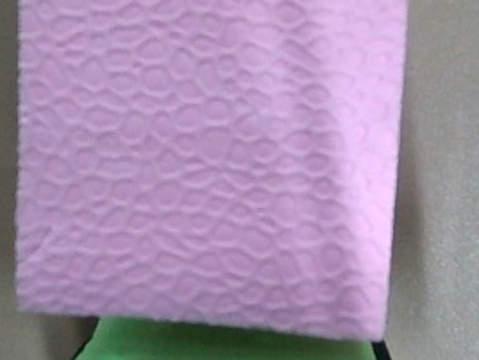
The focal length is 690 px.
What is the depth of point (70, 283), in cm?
11.0
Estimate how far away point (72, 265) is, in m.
0.109
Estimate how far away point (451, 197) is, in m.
0.168
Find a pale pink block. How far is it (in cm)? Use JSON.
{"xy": [213, 88], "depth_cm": 10.5}
